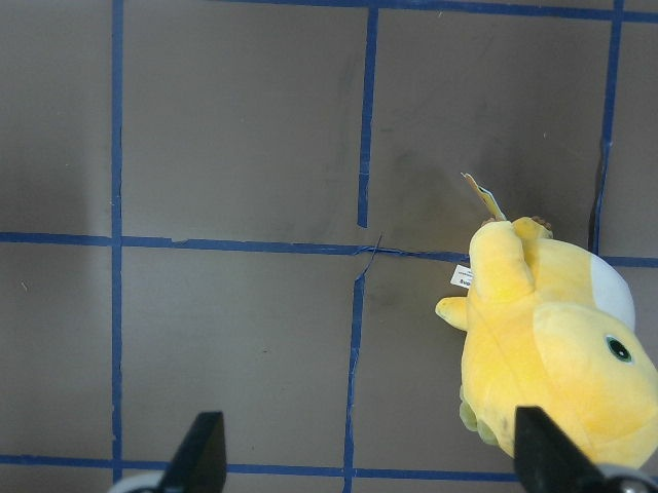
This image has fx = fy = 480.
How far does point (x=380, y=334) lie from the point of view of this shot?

Point (x=380, y=334) sits about 48.4 centimeters away.

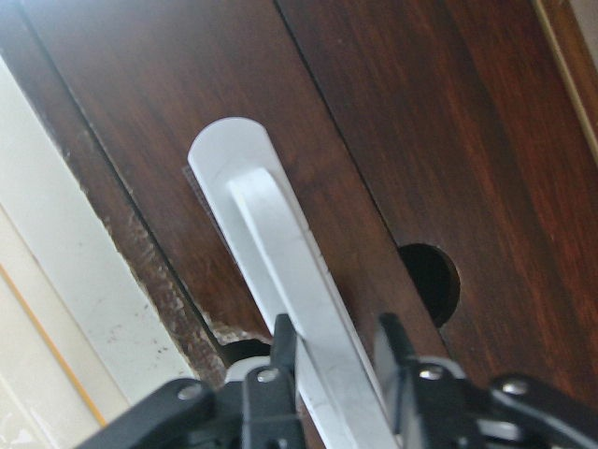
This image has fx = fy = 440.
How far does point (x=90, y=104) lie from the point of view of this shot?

Point (x=90, y=104) sits about 14.9 centimeters away.

